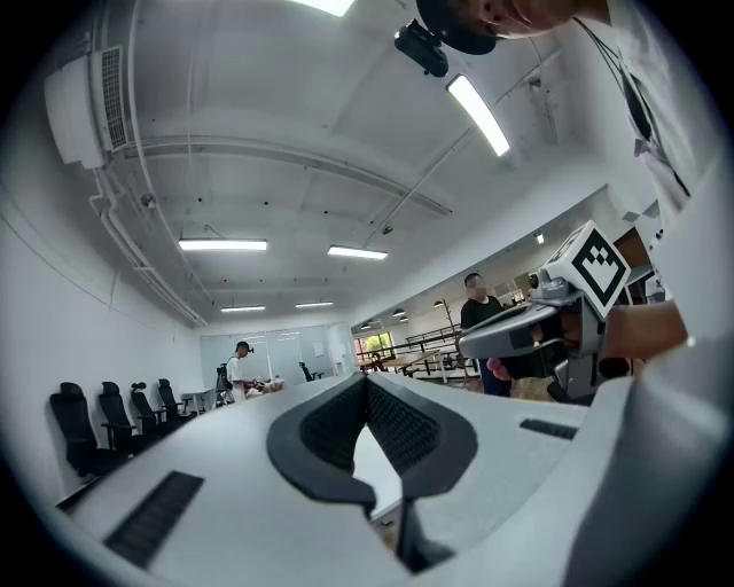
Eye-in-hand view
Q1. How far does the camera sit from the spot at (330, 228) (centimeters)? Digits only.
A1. 342.3

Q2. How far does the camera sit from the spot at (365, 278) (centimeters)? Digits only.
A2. 588.6

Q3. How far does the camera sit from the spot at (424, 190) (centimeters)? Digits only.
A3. 269.5

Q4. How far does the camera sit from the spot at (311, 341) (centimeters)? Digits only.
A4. 575.4

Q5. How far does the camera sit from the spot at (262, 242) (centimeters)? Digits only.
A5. 205.6

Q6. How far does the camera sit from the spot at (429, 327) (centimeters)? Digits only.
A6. 583.4

